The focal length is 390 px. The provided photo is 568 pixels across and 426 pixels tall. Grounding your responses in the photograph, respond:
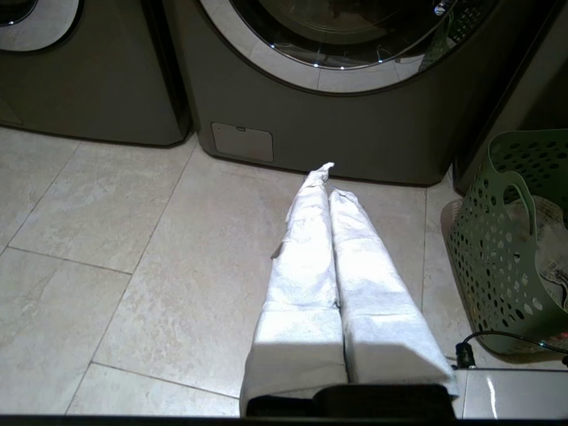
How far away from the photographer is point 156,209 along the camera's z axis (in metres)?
0.989

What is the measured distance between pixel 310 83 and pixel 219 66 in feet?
0.638

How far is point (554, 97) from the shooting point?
0.708 metres

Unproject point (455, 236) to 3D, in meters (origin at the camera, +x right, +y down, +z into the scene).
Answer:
(0.392, 0.055, 0.866)

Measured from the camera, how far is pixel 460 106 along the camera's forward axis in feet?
2.581

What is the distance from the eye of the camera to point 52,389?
75.3 centimetres

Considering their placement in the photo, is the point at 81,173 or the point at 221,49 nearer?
the point at 221,49

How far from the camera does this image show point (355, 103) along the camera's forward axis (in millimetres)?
817

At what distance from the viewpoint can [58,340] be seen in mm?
807

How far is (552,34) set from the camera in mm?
633

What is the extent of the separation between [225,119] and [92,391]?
64.8 cm

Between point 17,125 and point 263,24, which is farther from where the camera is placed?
point 17,125

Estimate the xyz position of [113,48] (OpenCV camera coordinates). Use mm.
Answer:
(-363, -353, 832)

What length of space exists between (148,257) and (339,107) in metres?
0.557

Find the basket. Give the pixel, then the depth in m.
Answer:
(504, 267), 0.654 m

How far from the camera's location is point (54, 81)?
0.939 m

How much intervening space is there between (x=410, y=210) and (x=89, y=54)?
2.751 feet
